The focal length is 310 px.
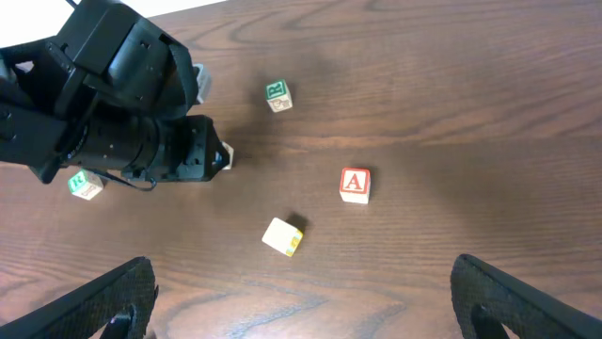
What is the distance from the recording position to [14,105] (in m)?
0.17

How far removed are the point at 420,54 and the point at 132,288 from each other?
44.6 centimetres

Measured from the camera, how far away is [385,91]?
414 millimetres

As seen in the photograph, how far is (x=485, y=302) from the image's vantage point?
0.250 ft

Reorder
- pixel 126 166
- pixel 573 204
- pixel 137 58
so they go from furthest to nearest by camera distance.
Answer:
pixel 573 204 → pixel 126 166 → pixel 137 58

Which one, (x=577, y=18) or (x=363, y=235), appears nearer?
(x=363, y=235)

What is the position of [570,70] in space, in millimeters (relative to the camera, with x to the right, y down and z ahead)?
(323, -116, 358)

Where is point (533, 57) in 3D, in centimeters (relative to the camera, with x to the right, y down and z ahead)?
(29.4, -13.7, 37.7)

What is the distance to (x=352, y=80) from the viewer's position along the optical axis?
0.44 metres

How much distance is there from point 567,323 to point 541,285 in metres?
0.30

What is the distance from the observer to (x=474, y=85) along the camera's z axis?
1.257ft

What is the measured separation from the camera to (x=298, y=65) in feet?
1.56

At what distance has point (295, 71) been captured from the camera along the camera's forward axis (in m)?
0.47

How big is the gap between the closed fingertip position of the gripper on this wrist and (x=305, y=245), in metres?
0.27

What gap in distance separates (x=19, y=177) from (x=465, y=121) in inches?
28.57

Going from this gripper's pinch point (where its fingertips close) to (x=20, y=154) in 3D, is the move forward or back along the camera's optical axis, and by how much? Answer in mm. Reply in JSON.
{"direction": "forward", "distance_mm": 84}

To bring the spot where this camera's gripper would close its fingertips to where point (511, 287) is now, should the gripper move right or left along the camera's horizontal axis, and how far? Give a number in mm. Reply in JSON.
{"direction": "right", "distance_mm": 50}

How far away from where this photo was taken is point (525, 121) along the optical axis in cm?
34.7

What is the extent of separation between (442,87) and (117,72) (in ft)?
1.20

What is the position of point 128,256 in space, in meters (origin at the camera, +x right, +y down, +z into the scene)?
(-0.232, 0.121, 0.414)

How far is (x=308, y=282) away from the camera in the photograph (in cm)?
33.9

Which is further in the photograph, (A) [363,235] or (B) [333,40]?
(B) [333,40]

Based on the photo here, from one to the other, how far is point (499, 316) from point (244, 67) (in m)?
0.50

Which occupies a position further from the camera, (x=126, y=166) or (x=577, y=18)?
(x=577, y=18)

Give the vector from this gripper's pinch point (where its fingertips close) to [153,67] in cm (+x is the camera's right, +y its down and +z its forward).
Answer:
(-10.5, -10.8, 12.6)

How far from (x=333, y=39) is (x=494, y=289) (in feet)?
1.53

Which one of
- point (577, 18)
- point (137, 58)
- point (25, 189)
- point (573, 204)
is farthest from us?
point (25, 189)
